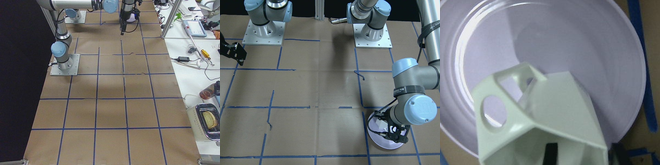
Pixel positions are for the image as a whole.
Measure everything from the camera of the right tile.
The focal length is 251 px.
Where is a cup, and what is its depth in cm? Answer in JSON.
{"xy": [539, 118], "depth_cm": 14.5}
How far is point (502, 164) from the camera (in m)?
0.169
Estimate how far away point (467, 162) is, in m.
0.288
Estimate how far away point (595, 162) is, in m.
0.172
